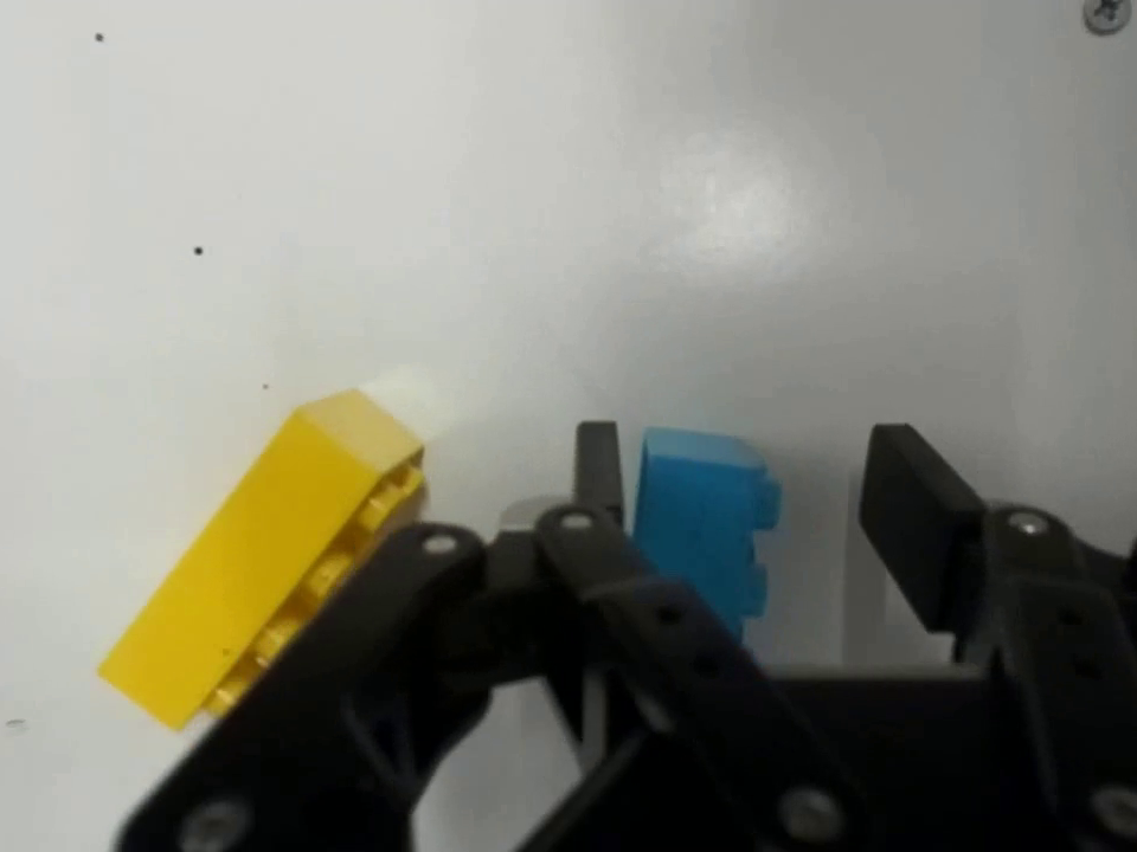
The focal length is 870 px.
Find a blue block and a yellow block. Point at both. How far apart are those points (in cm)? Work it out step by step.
Blue block: pixel (695, 522), depth ≈ 14.5 cm
Yellow block: pixel (257, 573), depth ≈ 15.3 cm
Gap across the image ≈ 7.7 cm
Depth gap = 15.3 - 14.5 = 0.8 cm
Total distance = √(gap across the image² + depth gap²) = √(7.7² + 0.8²) = 7.7 cm
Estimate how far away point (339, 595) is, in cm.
10.6
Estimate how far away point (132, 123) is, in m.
0.174
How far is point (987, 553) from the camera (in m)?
0.116
